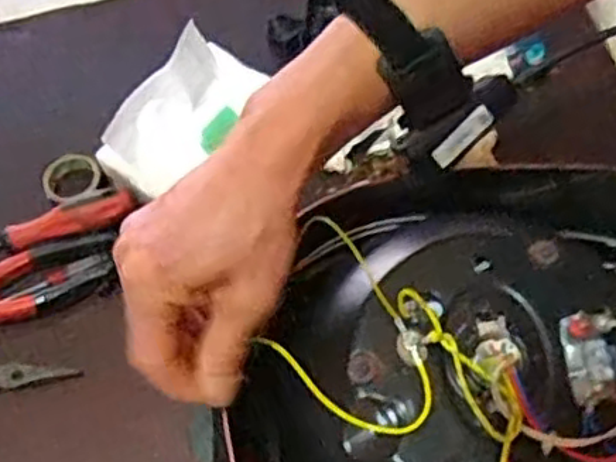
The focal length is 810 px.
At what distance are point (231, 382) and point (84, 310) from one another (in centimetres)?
28.1

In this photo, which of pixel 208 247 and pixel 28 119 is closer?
pixel 208 247

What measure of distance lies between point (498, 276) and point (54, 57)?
1.853 ft

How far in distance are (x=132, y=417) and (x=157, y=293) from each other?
270 mm

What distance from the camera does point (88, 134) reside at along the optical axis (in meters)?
0.86

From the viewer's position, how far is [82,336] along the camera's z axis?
26.02 inches

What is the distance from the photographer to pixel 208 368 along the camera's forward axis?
0.42m

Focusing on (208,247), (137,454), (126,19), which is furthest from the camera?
(126,19)

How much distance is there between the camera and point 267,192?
15.52 inches

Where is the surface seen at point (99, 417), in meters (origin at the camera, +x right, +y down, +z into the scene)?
(-0.159, 0.144, 0.641)

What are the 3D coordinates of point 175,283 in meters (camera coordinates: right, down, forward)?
(-0.061, 0.025, 0.391)

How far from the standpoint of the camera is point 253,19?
2.747ft

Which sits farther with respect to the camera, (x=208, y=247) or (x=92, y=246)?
(x=92, y=246)

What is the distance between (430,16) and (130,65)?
0.52 meters

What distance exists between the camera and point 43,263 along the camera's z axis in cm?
66.9

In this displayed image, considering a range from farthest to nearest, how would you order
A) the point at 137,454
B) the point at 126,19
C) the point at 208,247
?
the point at 126,19
the point at 137,454
the point at 208,247

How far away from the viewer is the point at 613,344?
0.41 m

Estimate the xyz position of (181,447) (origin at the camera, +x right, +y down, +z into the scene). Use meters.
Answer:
(-0.091, 0.157, 0.600)

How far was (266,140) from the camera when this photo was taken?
1.302 ft

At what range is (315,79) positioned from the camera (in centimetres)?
39.9

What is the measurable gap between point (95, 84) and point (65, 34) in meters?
0.05

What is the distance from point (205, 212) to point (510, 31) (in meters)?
0.17

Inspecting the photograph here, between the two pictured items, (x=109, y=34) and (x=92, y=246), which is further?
(x=109, y=34)
